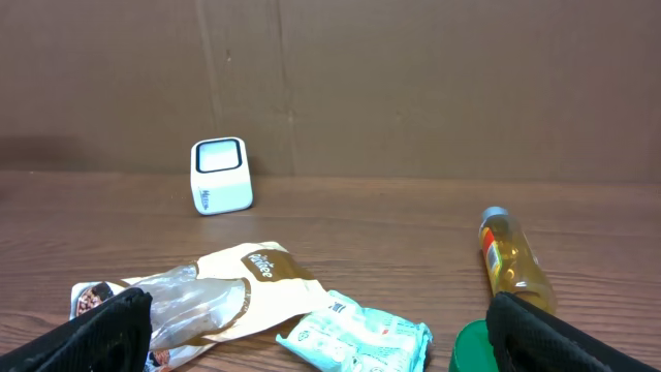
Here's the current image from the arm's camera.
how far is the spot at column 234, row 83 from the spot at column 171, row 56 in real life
The 3D distance between the spot at column 171, row 56 and the spot at column 234, row 83 comes to 0.126 m.
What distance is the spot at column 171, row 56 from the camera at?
The estimated depth of the spot at column 171, row 56 from the camera is 0.607 m.
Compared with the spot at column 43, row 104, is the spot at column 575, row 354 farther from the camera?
no
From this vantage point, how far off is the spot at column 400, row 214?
In this image, the depth of the spot at column 400, row 214 is roughly 0.504 m.
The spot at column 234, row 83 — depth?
The scene depth at the spot at column 234, row 83 is 0.609 m.
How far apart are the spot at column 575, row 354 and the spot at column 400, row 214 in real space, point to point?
The actual distance between the spot at column 575, row 354 and the spot at column 400, row 214 is close to 0.445 m.
